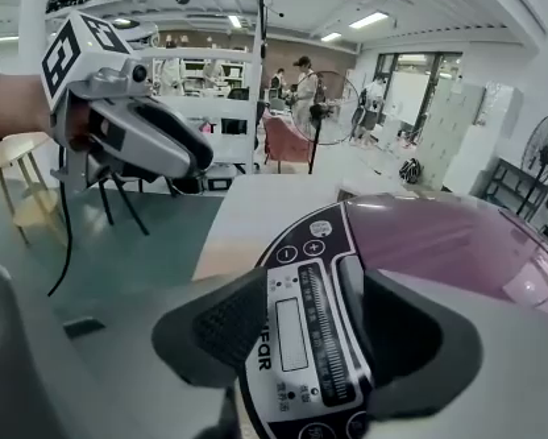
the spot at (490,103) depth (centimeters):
135
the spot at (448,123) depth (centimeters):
206
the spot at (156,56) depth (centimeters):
104
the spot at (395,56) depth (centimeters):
335
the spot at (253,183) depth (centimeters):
63
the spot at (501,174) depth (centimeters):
160
